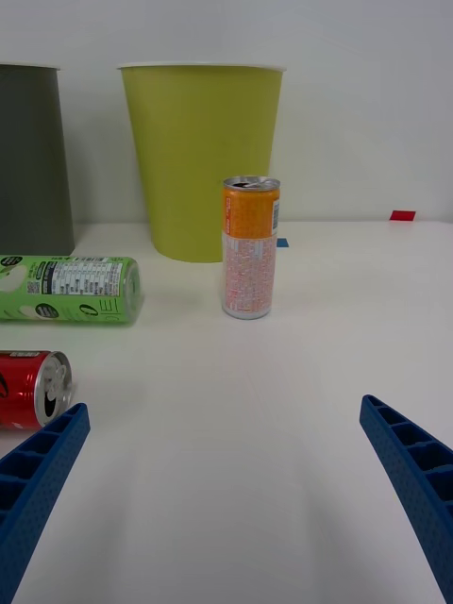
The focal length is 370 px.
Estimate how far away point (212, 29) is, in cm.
51.0
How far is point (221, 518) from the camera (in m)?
0.205
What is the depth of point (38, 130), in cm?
42.1
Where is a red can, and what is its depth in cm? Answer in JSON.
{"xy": [30, 389], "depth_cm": 22.9}
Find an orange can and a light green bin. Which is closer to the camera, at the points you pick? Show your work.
Orange can: pixel (250, 212), depth ≈ 31.9 cm
Light green bin: pixel (186, 133), depth ≈ 40.8 cm
Compare the depths: 31.9 < 40.8
Closer to the camera: orange can
